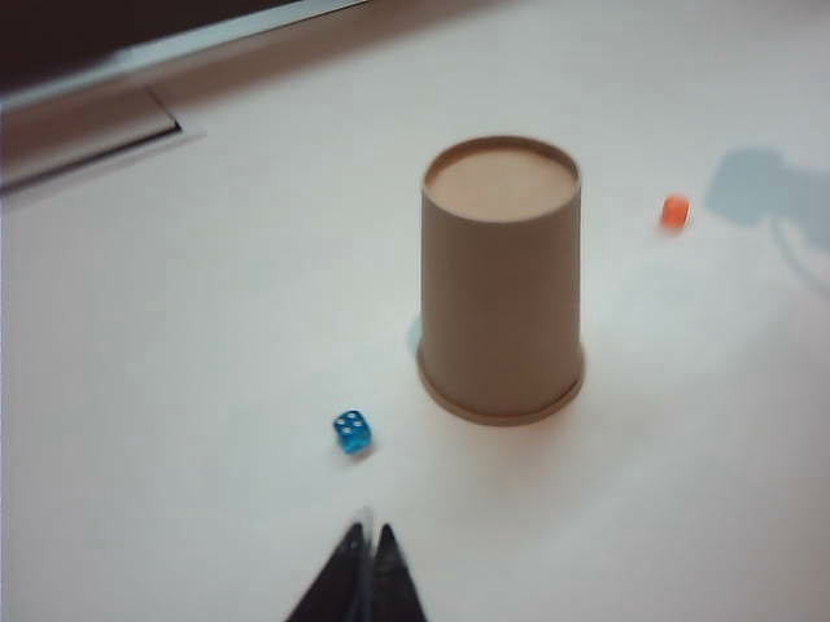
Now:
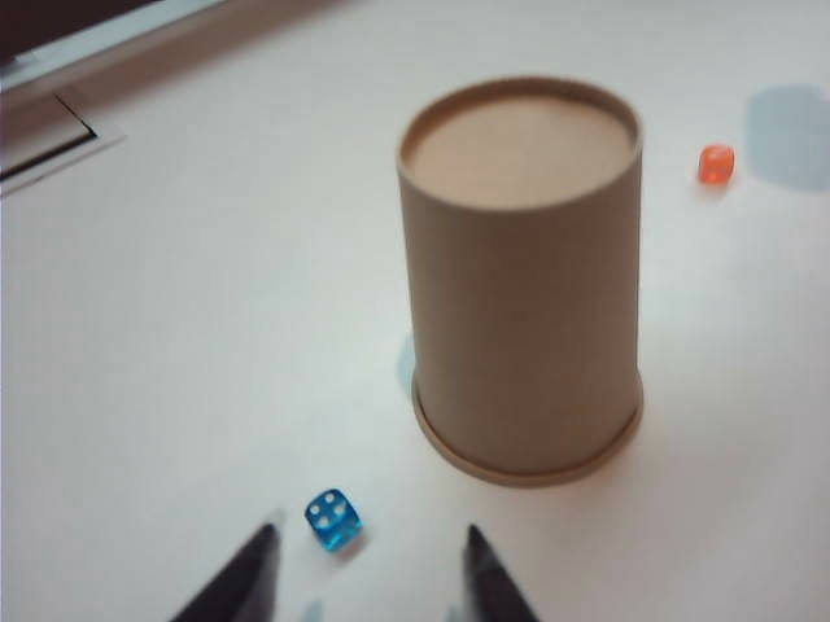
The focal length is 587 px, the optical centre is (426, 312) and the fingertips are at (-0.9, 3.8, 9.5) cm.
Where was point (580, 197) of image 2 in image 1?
[538, 217]
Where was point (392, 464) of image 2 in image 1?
[397, 401]
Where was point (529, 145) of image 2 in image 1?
[511, 182]
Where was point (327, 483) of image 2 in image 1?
[350, 406]
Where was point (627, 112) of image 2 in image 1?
[574, 167]
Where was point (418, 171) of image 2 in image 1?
[435, 192]
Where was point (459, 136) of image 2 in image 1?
[467, 171]
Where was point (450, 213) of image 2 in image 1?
[452, 221]
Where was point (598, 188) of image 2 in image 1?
[550, 211]
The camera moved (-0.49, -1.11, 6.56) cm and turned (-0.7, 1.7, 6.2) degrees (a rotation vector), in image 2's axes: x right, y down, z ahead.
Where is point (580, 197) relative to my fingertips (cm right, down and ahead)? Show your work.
Match in image 1: (538, 217)
Lens distortion: small
With the camera's turn undone = (538, 217) rotated by (0.7, -1.7, -6.2) degrees = (509, 200)
Disparity in x = 509 - 580 = -71 px
Pixels from centre = 509 - 426 = 83 px
Depth = (focal length * move right - pixels from centre * move ahead) / disparity = (587 * (-0.49) - 83 * 6.56) / (-71) = (-287.63 - 544.48) / (-71) = -832.11 / (-71) = 11.7 cm
Right of the camera = (x - centre x) * depth / focal length = (580 - 426) * 11.7 / 587 = 3.1 cm
Down from the camera = (y - centre y) * depth / focal length = (197 - 312) * 11.7 / 587 = -2.3 cm
Offset = (right, down, depth) - fingertips = (3.1, -2.3, 11.7) - (-0.9, 3.8, 9.5) = (4.0, -6.1, 2.2) cm
Between the fingers? no
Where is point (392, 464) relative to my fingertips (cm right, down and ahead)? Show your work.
Match in image 1: (397, 401)
Lens distortion: small
With the camera's turn undone = (397, 401) rotated by (0.7, -1.7, -6.2) degrees = (389, 397)
Disparity in y = 397 - 464 = -67 px
Pixels from centre = 397 - 312 = 85 px
Depth = (focal length * move down - pixels from centre * move ahead) / disparity = (587 * (-1.11) - 85 * 6.56) / (-67) = (-651.57 - 557.6) / (-67) = -1209.17 / (-67) = 18.0 cm
Right of the camera = (x - centre x) * depth / focal length = (392 - 426) * 18.0 / 587 = -1.0 cm
Down from the camera = (y - centre y) * depth / focal length = (464 - 312) * 18.0 / 587 = 4.7 cm
Offset = (right, down, depth) - fingertips = (-1.0, 4.7, 18.0) - (-0.9, 3.8, 9.5) = (-0.1, 0.9, 8.5) cm
Between the fingers? no
